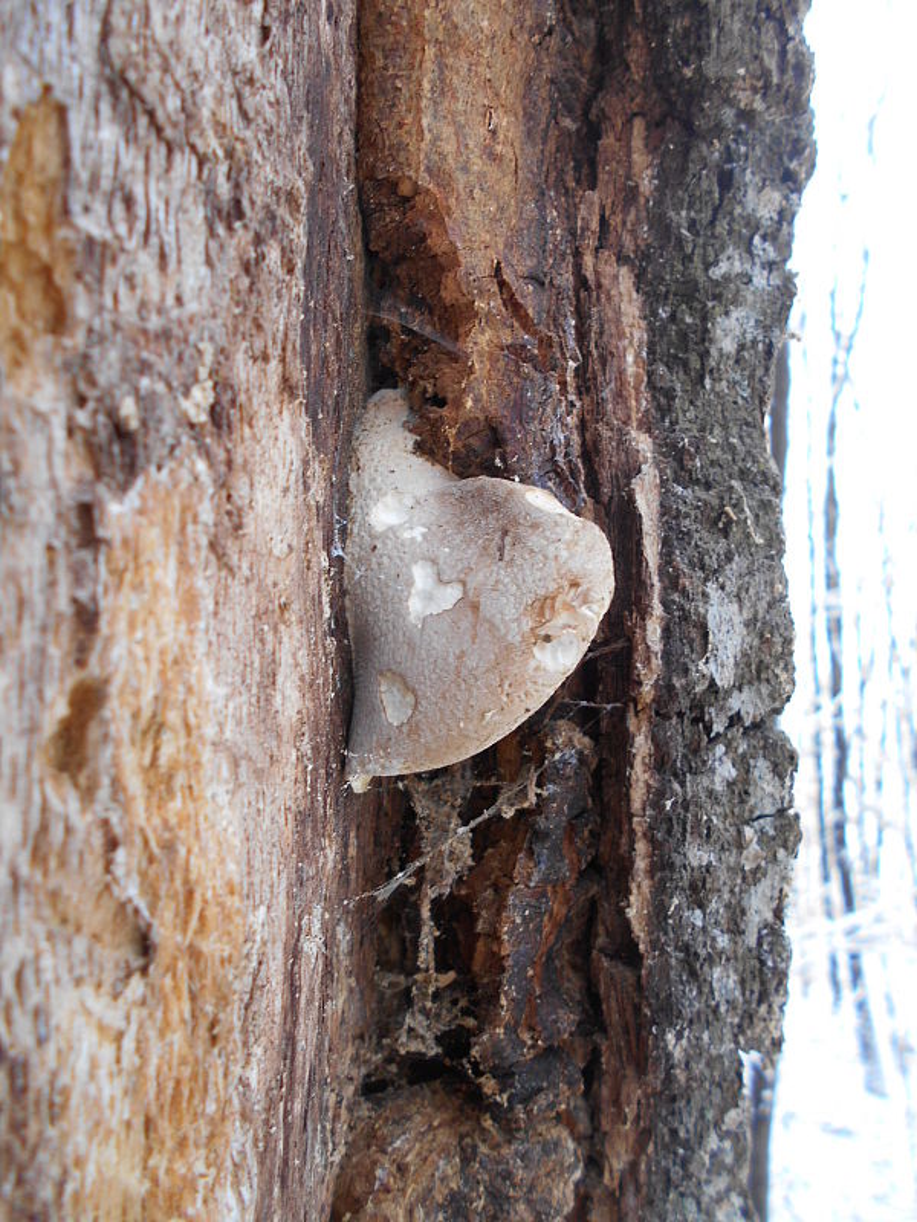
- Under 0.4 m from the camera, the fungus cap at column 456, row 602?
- yes
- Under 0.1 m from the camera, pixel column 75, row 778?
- no
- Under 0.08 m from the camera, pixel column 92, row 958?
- no
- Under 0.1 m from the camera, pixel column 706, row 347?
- no
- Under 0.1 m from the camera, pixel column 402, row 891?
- no
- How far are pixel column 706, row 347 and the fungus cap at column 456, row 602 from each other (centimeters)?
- Just about 9.6 cm.
